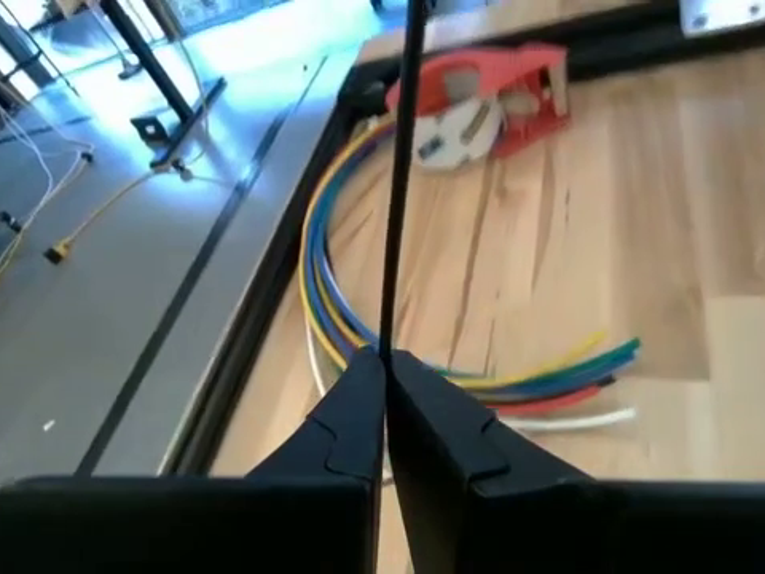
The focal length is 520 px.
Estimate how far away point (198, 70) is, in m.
3.285
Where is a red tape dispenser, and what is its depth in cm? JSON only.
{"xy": [491, 104], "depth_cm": 39.4}
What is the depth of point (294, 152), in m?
2.227
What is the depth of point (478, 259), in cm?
35.8
